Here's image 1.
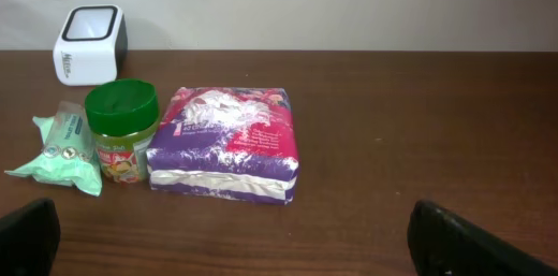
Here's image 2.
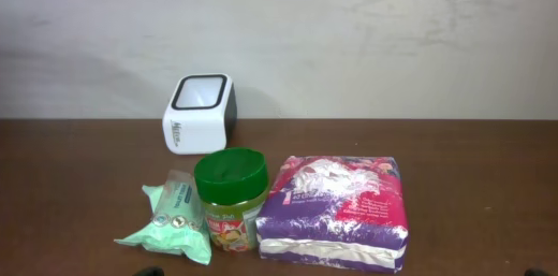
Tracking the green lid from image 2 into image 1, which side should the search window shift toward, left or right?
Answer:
left
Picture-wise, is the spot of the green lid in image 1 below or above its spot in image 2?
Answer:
above
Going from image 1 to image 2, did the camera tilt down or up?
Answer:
up
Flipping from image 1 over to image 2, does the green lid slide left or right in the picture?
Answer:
right
